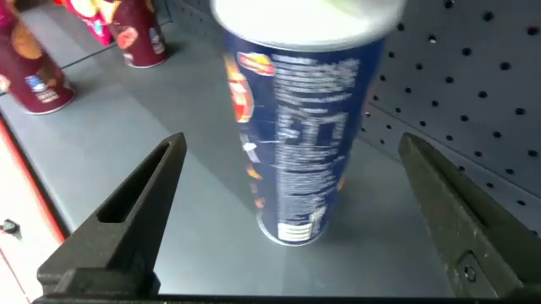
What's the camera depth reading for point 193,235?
Approximately 25.4 cm

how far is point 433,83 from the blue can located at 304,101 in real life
Approximately 17.7 cm

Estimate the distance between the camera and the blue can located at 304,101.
Approximately 11.1 cm

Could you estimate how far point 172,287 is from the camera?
Approximately 22.7 cm

